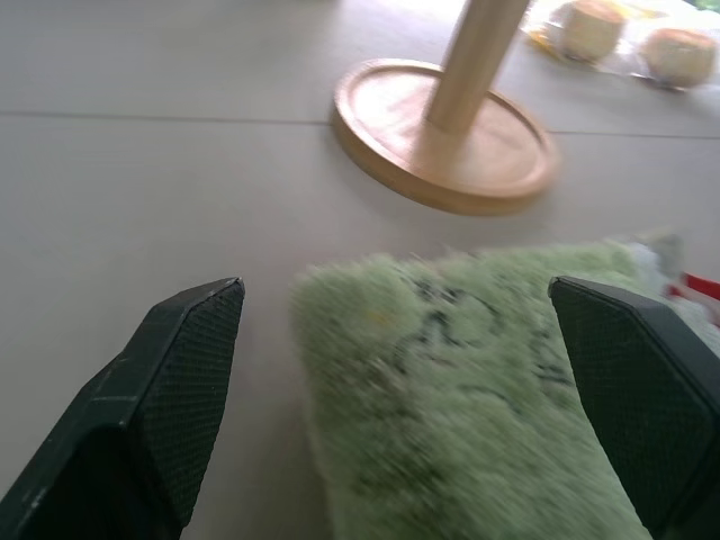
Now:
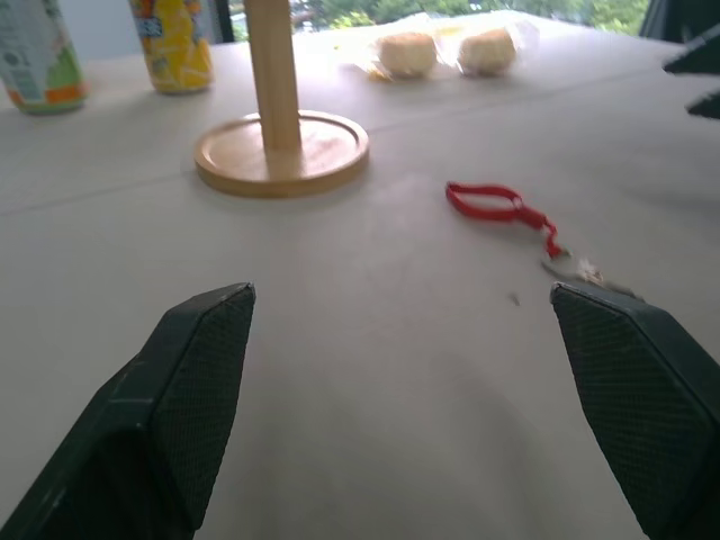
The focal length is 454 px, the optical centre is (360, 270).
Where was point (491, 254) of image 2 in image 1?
out of view
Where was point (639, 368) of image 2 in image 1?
on the gripper
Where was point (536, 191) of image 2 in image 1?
out of view
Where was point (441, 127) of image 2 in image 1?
[632, 154]
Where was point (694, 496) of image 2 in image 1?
on the gripper
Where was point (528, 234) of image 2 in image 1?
out of view
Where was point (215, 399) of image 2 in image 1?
on the gripper
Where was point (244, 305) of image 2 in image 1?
on the gripper
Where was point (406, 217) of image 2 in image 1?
hidden
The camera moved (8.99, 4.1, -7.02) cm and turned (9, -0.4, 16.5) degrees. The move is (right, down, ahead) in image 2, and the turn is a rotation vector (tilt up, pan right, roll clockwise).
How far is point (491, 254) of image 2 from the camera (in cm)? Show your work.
In image 1: out of view, so can't triangulate
Depth ≈ 22.6 cm
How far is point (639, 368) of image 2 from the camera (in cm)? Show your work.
In image 1: it moves with the camera, so can't triangulate
Depth ≈ 7.0 cm
